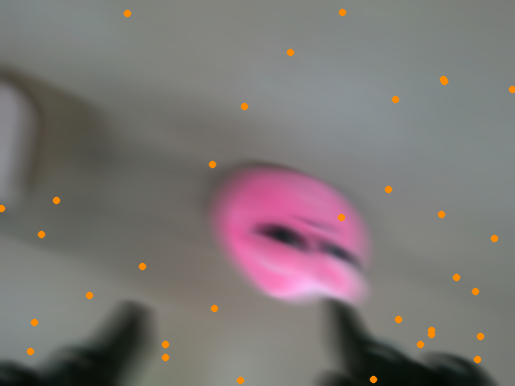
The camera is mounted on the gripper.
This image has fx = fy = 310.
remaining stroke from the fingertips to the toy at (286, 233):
14 centimetres
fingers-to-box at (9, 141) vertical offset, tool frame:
10 centimetres up
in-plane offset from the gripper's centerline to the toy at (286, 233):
4 centimetres to the right, 0 centimetres up
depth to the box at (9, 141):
41 centimetres
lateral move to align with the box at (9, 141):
32 centimetres to the left
